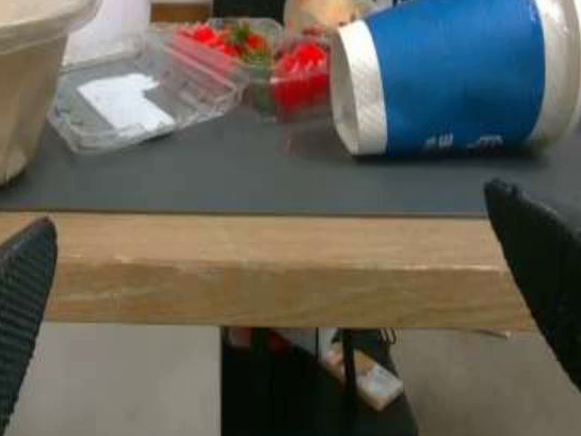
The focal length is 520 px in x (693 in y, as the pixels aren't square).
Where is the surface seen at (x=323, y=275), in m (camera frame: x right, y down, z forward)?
(0.011, 0.016, 0.192)

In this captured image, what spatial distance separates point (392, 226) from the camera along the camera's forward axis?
21.9 cm

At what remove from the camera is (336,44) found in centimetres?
27.2

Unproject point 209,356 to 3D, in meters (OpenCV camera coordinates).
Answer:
(-0.150, 0.191, 0.953)

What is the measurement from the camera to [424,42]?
258mm

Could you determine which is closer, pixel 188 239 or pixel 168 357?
pixel 188 239

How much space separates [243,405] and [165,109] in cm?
89.3

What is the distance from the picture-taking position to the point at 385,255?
199mm

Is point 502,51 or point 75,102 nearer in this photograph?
point 502,51

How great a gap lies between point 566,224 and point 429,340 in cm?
150.4

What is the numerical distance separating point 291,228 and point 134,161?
96 mm

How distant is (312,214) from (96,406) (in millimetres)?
867

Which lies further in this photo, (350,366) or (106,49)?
(350,366)

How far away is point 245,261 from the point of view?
0.189 metres

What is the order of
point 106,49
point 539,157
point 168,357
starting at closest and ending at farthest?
point 539,157, point 106,49, point 168,357

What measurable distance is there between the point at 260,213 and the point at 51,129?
0.150 meters

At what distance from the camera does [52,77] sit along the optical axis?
0.212 meters

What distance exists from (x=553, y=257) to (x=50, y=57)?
0.604ft

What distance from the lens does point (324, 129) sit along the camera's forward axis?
12.41 inches

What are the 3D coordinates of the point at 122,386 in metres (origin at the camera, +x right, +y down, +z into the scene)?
(-0.314, 0.236, 0.950)

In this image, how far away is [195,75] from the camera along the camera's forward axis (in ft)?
1.103

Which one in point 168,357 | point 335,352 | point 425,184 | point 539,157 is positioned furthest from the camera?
point 335,352

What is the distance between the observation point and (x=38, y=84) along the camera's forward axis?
204 millimetres
